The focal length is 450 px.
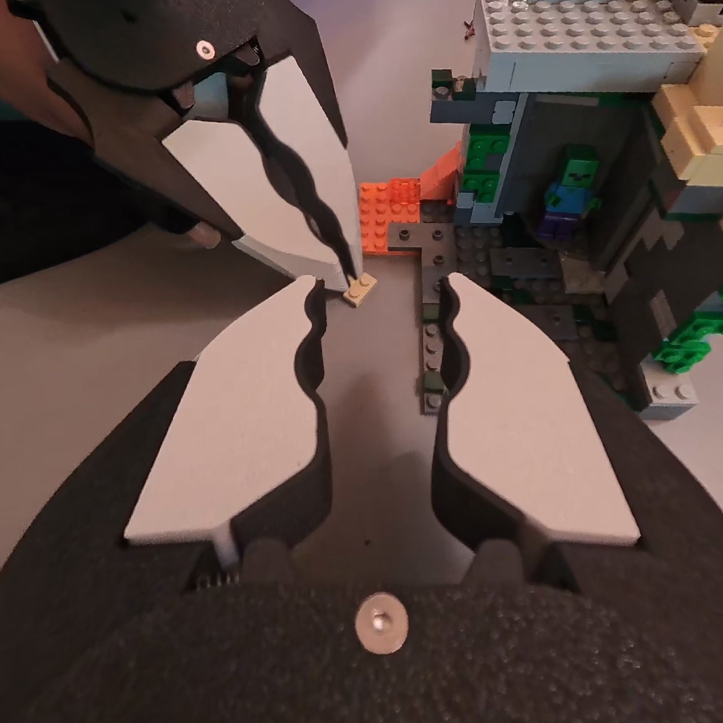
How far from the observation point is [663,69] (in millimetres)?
125

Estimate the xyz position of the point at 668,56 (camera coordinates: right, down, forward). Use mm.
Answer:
(94, -94, 121)

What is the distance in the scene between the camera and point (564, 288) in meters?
0.195

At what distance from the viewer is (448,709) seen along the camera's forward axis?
4.7cm

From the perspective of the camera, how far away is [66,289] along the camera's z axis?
216mm

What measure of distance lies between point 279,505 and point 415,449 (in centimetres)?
10.7

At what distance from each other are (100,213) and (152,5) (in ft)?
0.372

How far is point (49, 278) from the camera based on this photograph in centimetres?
22.0

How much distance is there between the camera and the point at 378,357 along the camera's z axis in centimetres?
19.0

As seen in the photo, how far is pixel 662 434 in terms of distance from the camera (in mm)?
169

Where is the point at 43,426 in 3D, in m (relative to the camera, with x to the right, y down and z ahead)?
(-0.124, 0.023, 0.187)

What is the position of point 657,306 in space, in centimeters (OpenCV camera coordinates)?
(10.6, -2.1, 15.3)

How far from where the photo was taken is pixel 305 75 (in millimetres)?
163

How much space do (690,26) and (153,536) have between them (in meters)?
0.197

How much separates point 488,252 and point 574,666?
0.184 meters

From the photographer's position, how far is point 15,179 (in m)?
0.225
